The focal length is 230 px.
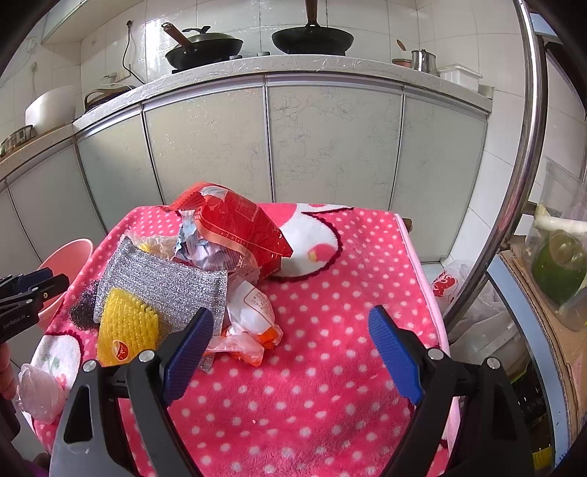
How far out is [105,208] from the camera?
0.705m

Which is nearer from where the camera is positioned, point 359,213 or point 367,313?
point 367,313

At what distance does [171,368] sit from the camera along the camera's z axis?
0.205 feet

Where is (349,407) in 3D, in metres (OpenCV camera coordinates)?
(0.041, 0.111, 0.128)

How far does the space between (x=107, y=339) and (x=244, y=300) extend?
12.7 centimetres

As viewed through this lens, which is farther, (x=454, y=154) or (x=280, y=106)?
(x=454, y=154)

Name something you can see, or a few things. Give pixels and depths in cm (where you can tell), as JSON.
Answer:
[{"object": "red snack bag", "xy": [239, 224], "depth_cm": 17.9}, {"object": "crumpled white-and-orange wrapper", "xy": [253, 312], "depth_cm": 17.2}, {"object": "chrome pole", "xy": [514, 183]}, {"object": "small plastic bag", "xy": [38, 393]}]

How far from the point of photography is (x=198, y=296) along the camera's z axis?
164 mm

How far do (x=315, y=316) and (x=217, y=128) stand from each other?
598 millimetres

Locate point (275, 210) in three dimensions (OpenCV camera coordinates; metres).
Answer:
(-0.024, -0.058, 0.339)

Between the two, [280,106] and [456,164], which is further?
[456,164]

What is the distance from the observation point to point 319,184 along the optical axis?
0.684 metres

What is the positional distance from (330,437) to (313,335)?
0.095 m

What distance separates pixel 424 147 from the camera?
22.97 inches

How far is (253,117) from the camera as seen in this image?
55.2 centimetres

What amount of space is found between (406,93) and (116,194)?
3.505 feet

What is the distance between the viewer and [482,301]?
0.387 m

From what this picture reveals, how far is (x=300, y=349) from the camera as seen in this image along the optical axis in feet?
0.599
